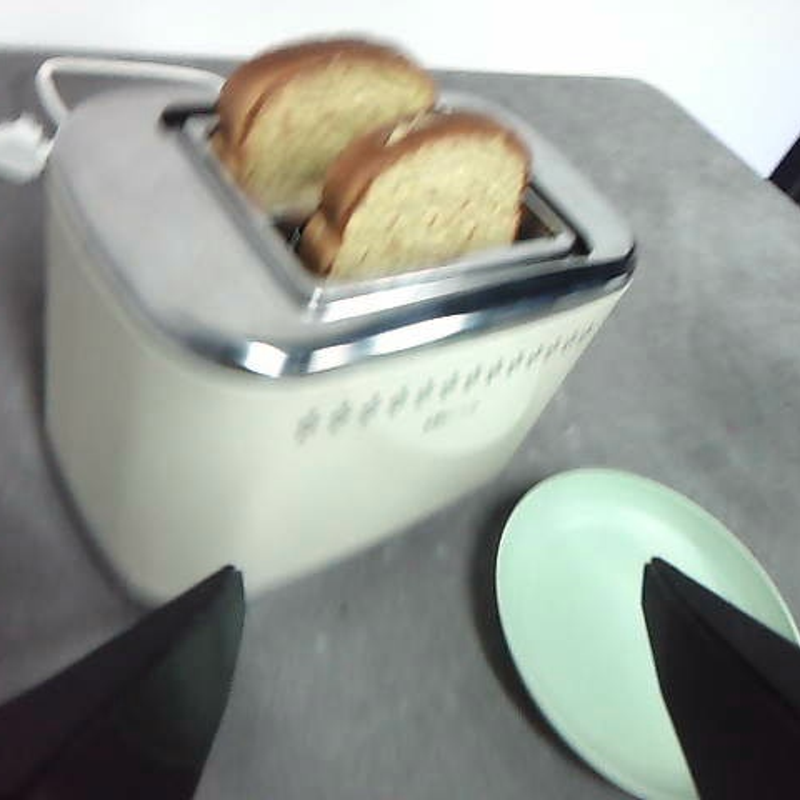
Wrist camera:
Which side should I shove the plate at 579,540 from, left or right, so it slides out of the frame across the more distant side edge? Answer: right
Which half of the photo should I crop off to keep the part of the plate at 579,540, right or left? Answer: left
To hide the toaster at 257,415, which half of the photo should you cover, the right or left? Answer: left
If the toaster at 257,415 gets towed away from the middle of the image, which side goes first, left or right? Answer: left
